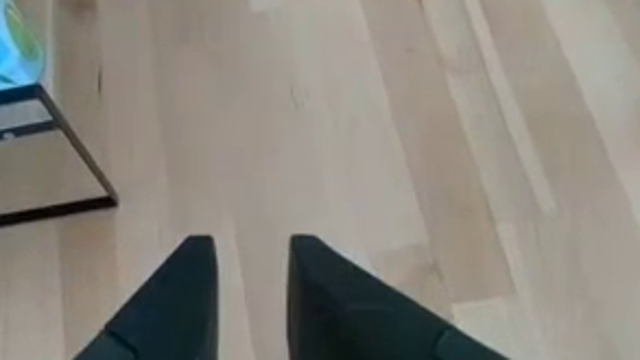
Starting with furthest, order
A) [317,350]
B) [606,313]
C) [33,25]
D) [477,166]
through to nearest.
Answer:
[477,166]
[606,313]
[33,25]
[317,350]

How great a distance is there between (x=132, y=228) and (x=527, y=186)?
302 millimetres

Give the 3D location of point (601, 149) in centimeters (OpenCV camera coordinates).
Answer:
(20.4, -2.4, 57.6)

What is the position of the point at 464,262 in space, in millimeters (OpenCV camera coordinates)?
(99, 59, 541)

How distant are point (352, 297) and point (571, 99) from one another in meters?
0.548

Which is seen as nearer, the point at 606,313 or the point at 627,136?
the point at 606,313

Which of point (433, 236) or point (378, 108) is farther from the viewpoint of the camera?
point (378, 108)

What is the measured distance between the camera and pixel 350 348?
0.076 meters

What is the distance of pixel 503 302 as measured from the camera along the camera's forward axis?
530 mm

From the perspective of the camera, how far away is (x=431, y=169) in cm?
57.2

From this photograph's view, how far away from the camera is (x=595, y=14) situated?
625mm

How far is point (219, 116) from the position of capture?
1.951ft

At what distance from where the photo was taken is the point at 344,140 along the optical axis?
58.3 centimetres

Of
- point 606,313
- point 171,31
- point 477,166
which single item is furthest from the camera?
point 171,31

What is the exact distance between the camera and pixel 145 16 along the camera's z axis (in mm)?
640

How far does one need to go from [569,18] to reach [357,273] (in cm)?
58.4

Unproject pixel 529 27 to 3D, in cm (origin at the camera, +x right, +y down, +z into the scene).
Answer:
(16.8, -12.7, 62.2)

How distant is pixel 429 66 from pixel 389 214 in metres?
0.137

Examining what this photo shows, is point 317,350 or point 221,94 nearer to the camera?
point 317,350

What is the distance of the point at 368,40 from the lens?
2.038 feet

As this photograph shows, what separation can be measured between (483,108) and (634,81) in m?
0.113

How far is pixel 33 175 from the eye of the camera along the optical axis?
57.4 centimetres

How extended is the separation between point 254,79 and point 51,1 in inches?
7.68
